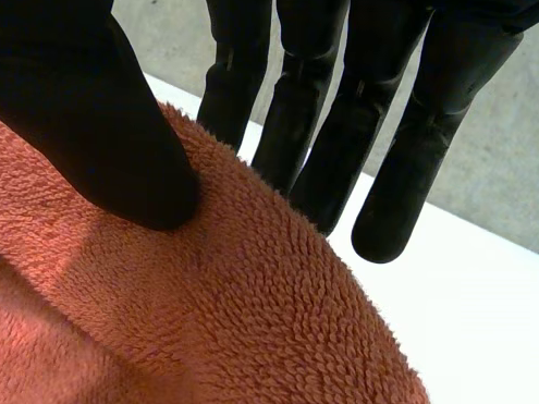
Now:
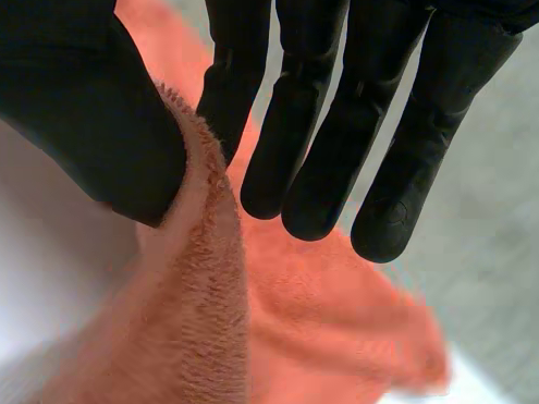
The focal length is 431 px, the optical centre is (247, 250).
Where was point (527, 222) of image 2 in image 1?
out of view
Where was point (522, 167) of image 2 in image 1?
out of view
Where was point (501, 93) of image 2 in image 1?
out of view
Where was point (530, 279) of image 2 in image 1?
out of view
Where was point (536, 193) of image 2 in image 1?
out of view
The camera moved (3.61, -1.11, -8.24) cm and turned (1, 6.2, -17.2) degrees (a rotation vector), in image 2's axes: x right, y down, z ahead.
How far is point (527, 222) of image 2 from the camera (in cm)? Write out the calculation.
Same point in image 1: out of view, so can't triangulate
Estimated depth: about 54.3 cm
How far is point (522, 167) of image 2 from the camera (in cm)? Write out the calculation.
Same point in image 1: out of view, so can't triangulate
Estimated depth: about 53.4 cm
